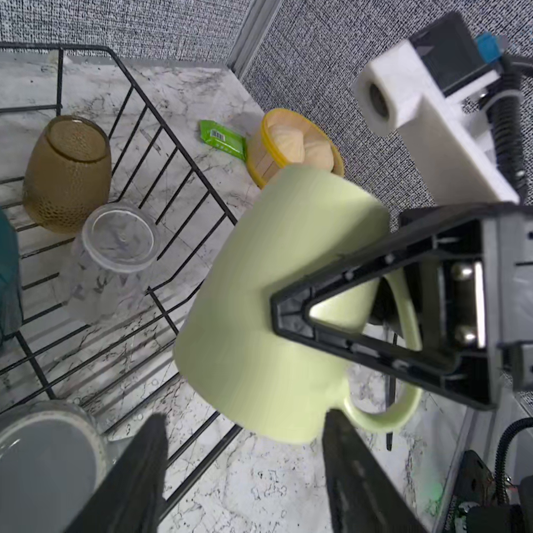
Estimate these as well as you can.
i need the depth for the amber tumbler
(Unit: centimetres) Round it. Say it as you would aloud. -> Twenty-seven centimetres
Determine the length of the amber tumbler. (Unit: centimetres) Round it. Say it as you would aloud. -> Ten centimetres
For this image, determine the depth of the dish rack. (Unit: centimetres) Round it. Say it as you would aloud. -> Thirty-three centimetres
